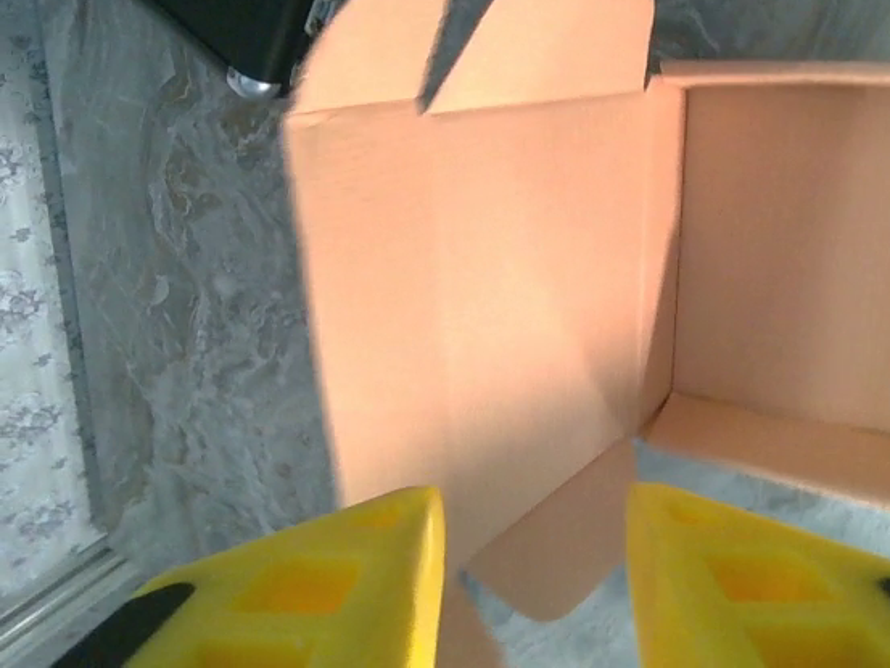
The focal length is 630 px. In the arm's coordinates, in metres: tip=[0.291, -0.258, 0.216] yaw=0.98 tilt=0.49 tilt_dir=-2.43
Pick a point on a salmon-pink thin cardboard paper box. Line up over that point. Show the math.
Salmon-pink thin cardboard paper box: pixel (716, 261)
Spot straight below the gripper: (752, 232)
Gap right in the picture ≈ -0.014 m
Gap up in the picture ≈ -0.014 m
Picture right, in the arm's axes = (cos(yaw), sin(yaw)) = (cos(0.98), sin(0.98)) = (0.557, 0.830)
Picture up, in the arm's axes = (-sin(yaw), cos(yaw)) = (-0.830, 0.557)
Move = gap right × picture right + gap up × picture up = -0.014 × (0.557, 0.830) + (-0.014) × (-0.830, 0.557) = (0.004, -0.019) m
Goal = tip + move = (0.291, -0.258) + (0.004, -0.019) = (0.295, -0.277) m
Distance to move = √(0.004² + (-0.019)²) = 0.019 m
Lined up before moving (within 0.02 m)? 0.019 < 0.02, so yes
